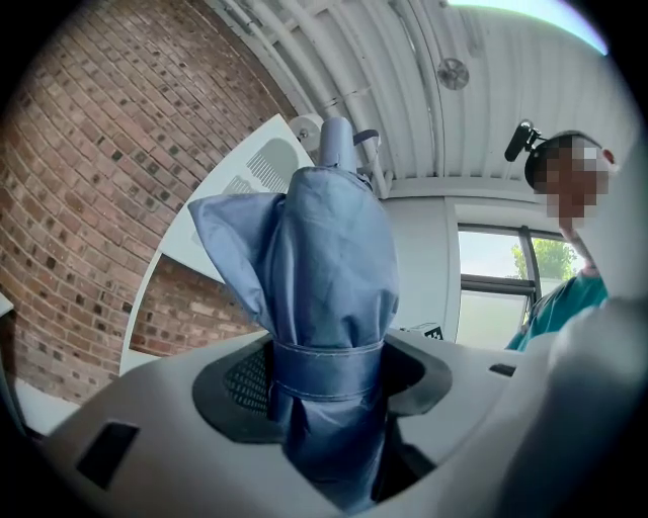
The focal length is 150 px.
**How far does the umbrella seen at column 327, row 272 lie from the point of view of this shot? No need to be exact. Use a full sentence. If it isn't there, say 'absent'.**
The camera sees the umbrella seen at column 327, row 272 at a depth of 0.06 m.

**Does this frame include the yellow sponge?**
nope

